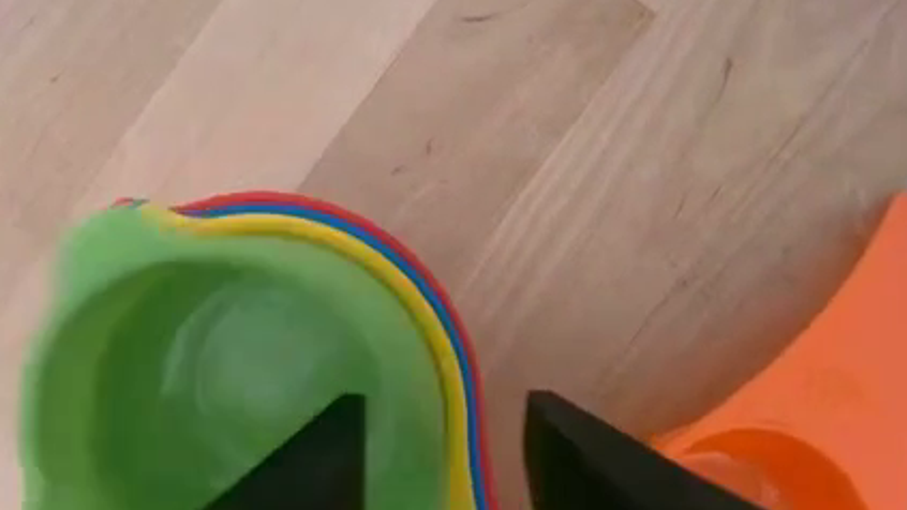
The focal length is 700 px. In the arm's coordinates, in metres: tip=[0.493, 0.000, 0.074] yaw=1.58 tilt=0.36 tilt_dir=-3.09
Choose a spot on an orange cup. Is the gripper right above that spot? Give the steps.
Orange cup: at (833, 401)
Spot straight below the gripper: (449, 426)
Gap right in the picture ~ 0.086 m
Gap up in the picture ~ -0.001 m
Picture right, in the arm's axes = (cos(yaw), sin(yaw)) = (cos(1.58), sin(1.58)) = (-0.009, 1.000)
Picture up, in the arm's axes = (-sin(yaw), cos(yaw)) = (-1.000, -0.009)
Move = gap right * picture right + gap up * picture up = 0.086 * (-0.009, 1.000) + (-0.001) * (-1.000, -0.009) = (0.000, 0.086) m
New position = tip + move = (0.493, 0.000) + (0.000, 0.086) = (0.493, 0.086) m
Length of the move = sqrt(0.000**2 + 0.086**2) = 0.086 m
Lined up (within 0.02 m)? 0.086 >= 0.02, so no
